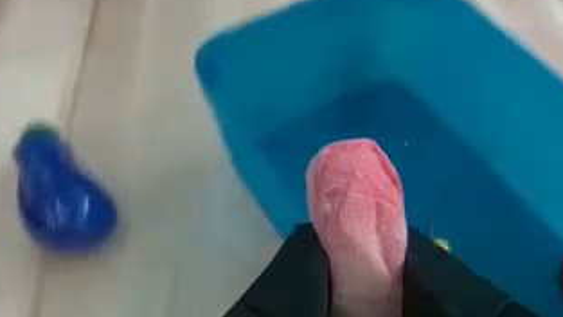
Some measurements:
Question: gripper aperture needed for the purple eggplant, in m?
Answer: Approximately 0.032 meters

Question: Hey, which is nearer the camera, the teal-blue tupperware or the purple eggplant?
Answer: The purple eggplant

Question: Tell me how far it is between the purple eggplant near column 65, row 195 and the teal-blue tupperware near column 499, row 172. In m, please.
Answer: Approximately 0.202 meters

